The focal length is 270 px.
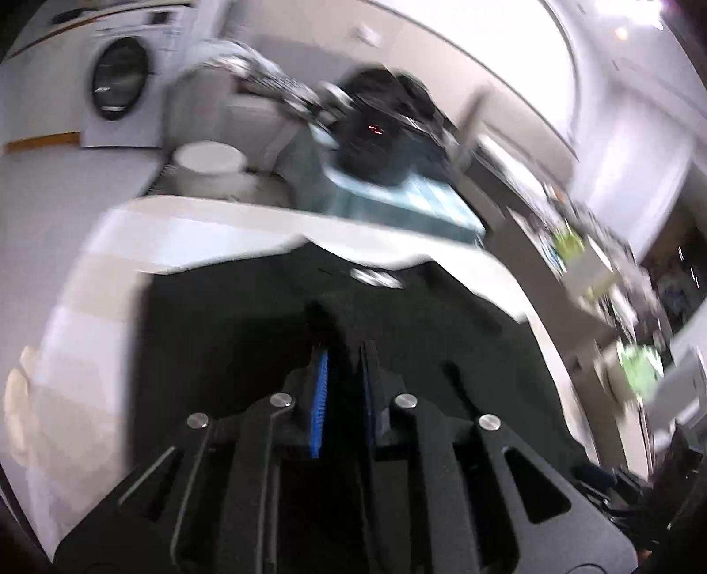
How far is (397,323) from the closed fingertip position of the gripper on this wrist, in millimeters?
121

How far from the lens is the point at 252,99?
3.643 ft

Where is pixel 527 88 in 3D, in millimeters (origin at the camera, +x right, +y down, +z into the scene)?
(2004, -2112, 1930)

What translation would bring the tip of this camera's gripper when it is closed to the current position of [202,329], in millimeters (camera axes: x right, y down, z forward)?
(-95, -2, 29)

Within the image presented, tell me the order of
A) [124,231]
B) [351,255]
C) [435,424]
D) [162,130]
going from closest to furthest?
[435,424], [124,231], [351,255], [162,130]

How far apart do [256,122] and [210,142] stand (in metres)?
0.254

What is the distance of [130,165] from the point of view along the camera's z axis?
3.423 ft

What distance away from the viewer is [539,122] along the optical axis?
218.8cm

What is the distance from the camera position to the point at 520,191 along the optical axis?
1801 mm

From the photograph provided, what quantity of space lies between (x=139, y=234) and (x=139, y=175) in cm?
127.8

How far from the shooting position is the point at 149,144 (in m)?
1.198

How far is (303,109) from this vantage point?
1.120m

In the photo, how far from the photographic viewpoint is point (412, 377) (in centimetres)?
20.1

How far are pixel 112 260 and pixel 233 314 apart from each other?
143 mm

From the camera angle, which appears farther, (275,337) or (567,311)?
(567,311)

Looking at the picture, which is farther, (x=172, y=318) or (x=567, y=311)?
(x=567, y=311)

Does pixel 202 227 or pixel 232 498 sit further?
pixel 202 227

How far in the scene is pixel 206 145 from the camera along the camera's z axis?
99.9cm

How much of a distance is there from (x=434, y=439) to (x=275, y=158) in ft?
4.668

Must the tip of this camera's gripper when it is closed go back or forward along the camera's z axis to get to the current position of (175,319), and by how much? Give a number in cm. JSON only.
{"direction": "forward", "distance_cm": 2.9}

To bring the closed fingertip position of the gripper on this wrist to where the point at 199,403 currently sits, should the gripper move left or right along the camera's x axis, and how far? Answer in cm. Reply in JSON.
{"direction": "left", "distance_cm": 8.4}

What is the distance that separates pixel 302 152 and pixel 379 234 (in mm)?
897

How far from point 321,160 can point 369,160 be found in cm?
18.1

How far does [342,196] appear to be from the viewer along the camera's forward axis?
27.79 inches

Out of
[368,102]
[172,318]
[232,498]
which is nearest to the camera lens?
[232,498]

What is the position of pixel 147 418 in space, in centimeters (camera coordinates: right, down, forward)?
(-11.2, 7.8, 10.7)

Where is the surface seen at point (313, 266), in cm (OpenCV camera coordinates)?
(-3.1, -1.3, 25.9)
